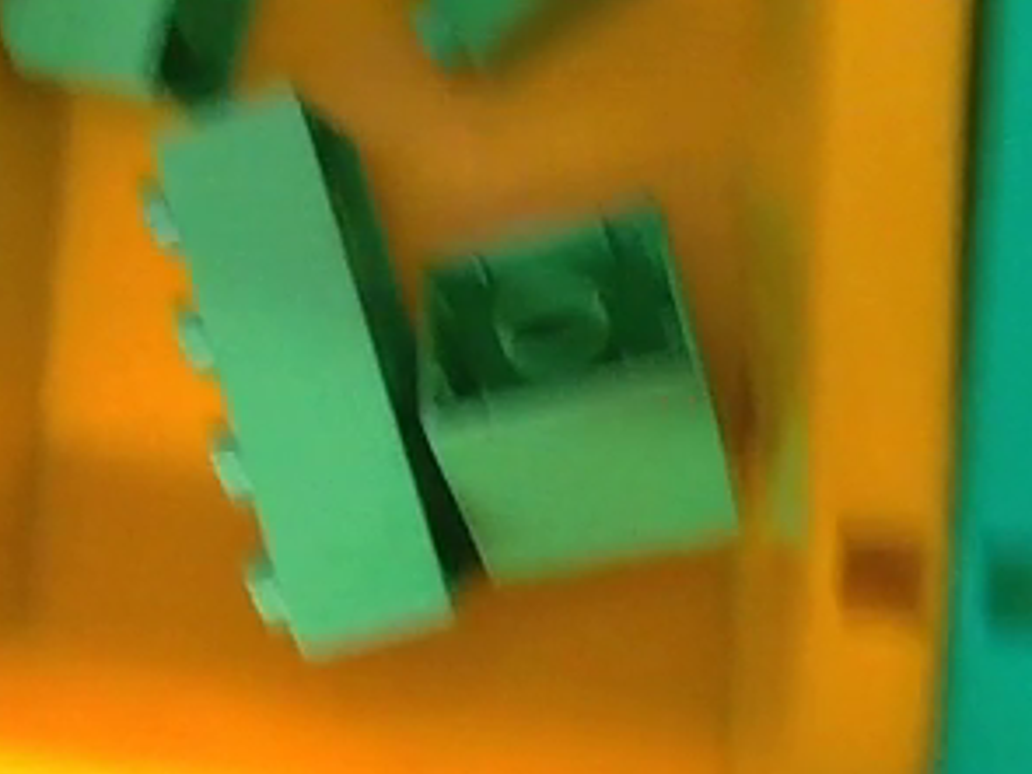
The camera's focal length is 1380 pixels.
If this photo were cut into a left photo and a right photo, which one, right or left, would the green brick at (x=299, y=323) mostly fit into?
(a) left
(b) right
a
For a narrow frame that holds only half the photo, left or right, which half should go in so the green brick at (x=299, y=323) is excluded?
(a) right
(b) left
a
